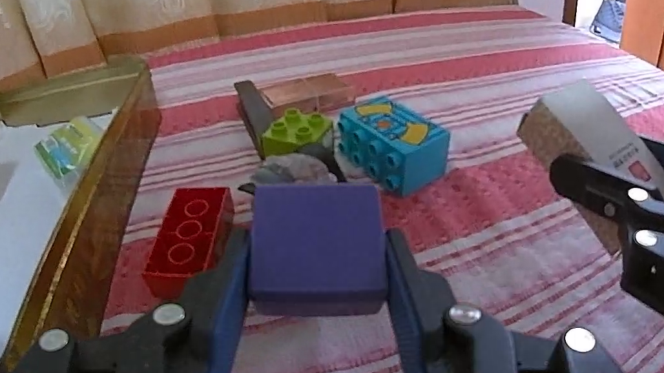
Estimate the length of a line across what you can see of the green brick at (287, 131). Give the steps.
Real span ≈ 4.0 cm
Edges: (260, 143), (325, 116)
Span in pixels = √((325 - 260)² + (143 - 116)²) = 70 px
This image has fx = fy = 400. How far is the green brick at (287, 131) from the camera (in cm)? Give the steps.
Depth = focal length × real span / span in pixels = 400 × 4.0 / 70 = 22.9 cm
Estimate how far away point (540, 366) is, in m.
0.063
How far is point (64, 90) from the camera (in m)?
0.318
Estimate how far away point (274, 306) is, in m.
0.103
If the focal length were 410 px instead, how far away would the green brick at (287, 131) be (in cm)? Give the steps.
Depth = focal length × real span / span in pixels = 410 × 4.0 / 70 = 23.4 cm
